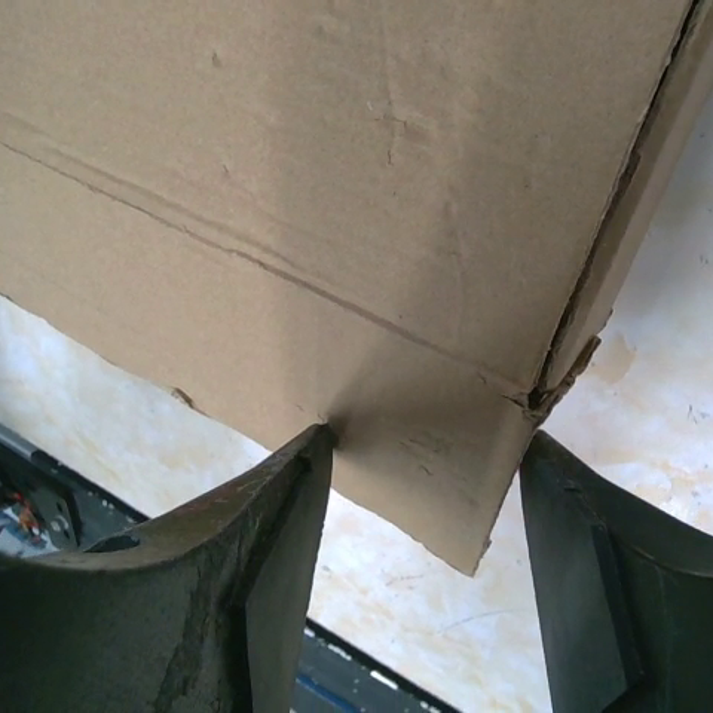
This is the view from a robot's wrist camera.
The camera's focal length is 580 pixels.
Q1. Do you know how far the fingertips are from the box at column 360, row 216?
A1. 2.4 inches.

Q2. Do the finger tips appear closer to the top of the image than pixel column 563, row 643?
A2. Yes.

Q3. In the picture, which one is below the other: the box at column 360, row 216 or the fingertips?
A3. The fingertips.

